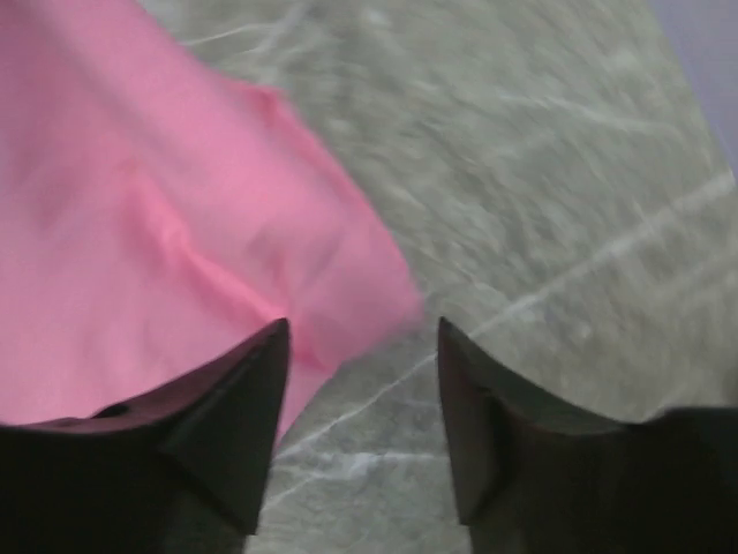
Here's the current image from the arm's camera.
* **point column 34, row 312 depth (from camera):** 165 millimetres
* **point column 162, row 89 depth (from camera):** 161 millimetres
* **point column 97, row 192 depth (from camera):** 166 millimetres
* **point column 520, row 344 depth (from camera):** 246 millimetres
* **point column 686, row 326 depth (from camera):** 277 millimetres
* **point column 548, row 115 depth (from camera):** 229 millimetres
